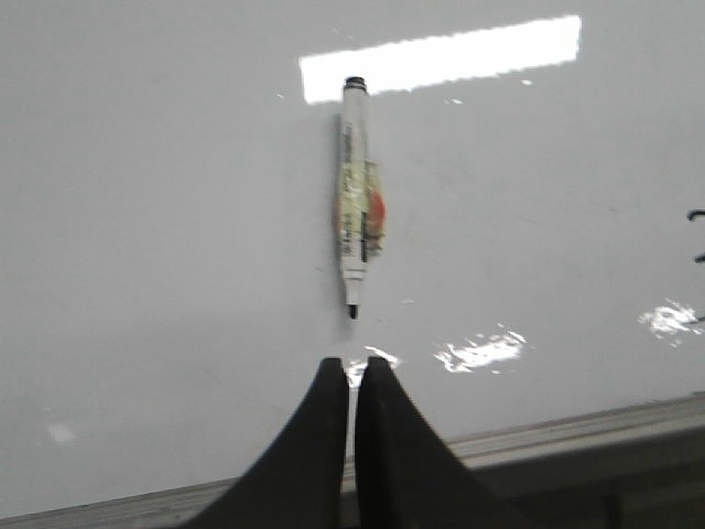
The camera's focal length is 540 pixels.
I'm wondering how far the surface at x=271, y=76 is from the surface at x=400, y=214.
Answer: That's roughly 114 mm.
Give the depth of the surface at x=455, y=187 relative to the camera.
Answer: The depth is 328 mm.
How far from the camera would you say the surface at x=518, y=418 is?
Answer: The camera is 311 mm from the surface at x=518, y=418.
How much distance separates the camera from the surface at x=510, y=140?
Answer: Its depth is about 334 mm.
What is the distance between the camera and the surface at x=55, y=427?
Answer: Close to 291 mm.
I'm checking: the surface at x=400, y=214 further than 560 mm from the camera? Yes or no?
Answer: no
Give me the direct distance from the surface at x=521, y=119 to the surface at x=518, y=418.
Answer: Approximately 178 mm.
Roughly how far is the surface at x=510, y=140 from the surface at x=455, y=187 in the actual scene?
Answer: Somewhere around 46 mm.
